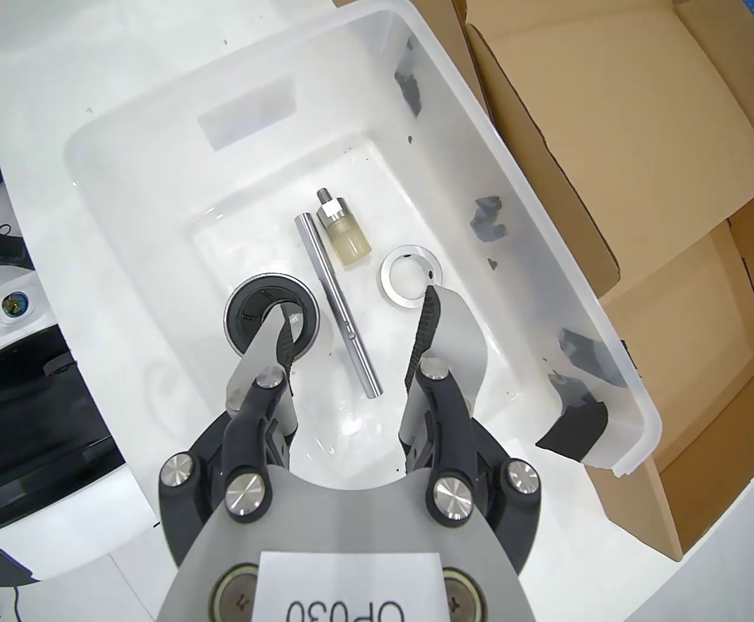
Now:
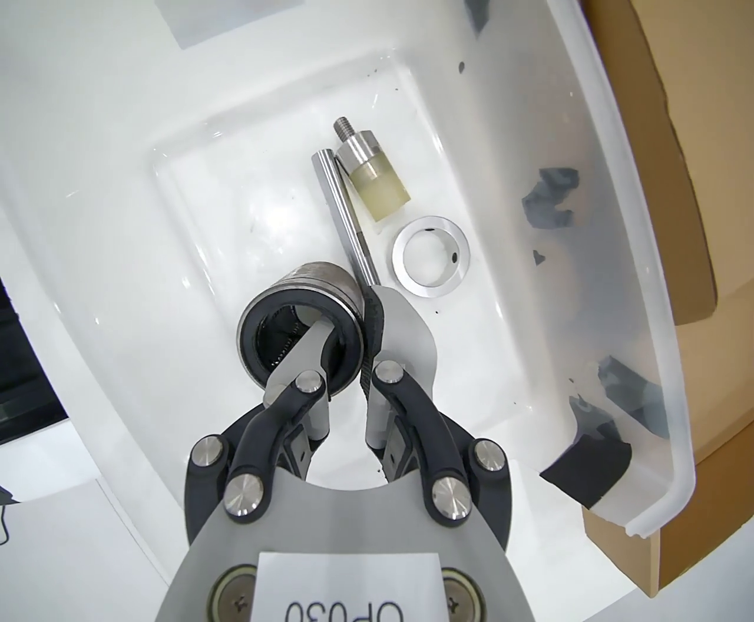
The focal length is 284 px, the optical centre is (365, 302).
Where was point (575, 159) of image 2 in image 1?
[495, 189]
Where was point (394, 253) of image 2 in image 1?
[383, 277]
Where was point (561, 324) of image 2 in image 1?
[520, 310]
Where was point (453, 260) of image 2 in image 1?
[430, 277]
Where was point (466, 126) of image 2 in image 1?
[421, 178]
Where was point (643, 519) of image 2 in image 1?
[626, 460]
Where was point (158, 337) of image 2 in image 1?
[196, 372]
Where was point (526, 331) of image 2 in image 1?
[499, 325]
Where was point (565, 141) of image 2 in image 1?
[486, 178]
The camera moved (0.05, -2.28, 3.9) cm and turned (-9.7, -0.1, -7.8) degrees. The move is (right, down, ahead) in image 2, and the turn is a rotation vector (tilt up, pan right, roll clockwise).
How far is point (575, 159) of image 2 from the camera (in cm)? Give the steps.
In image 1: (495, 189)
Lens distortion: too large to triangulate
Estimated depth ≈ 10.6 cm
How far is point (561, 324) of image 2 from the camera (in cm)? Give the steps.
In image 1: (520, 310)
Lens distortion: too large to triangulate
Estimated depth ≈ 14.2 cm
